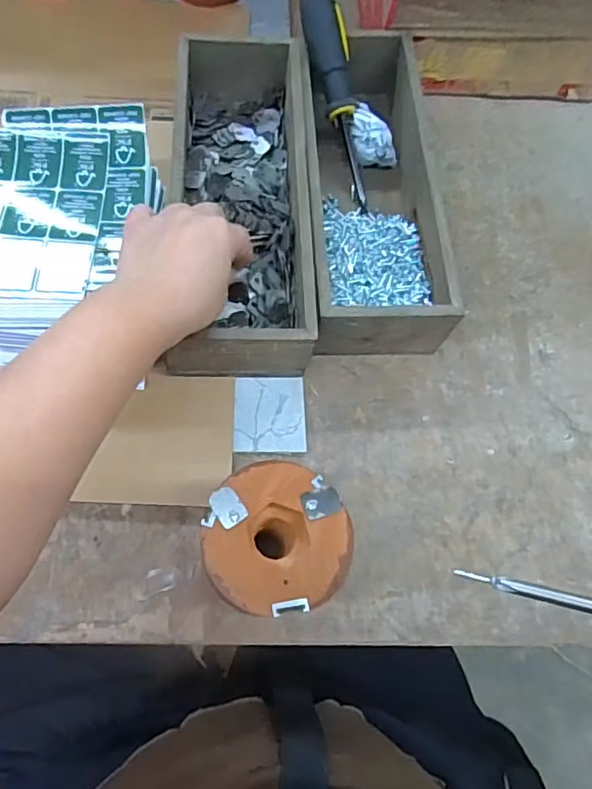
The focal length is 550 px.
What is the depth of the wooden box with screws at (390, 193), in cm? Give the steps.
Opposite edges: (376, 34), (390, 354)
Real size ~ 26.2 cm
Size in the image = sqrt((390 - 376)**2 + (354 - 34)**2) = 320 px
Depth = focal length * real size / size in the image = 550 * 26.2 / 320 = 45.0 cm
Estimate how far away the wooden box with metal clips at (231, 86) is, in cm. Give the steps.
Opposite edges: (248, 40), (240, 376)
Real size ~ 26.4 cm
Size in the image = sqrt((248 - 240)**2 + (376 - 40)**2) = 336 px
Depth = focal length * real size / size in the image = 550 * 26.4 / 336 = 43.2 cm
